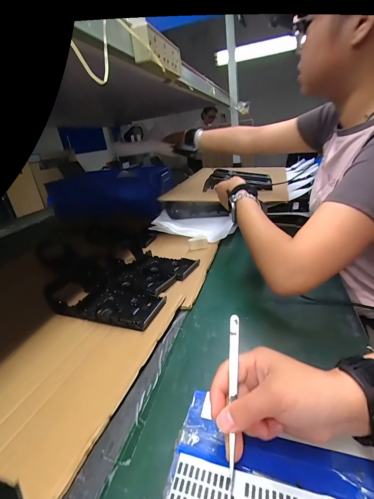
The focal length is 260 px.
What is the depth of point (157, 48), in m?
0.455
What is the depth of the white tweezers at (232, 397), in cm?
23.2
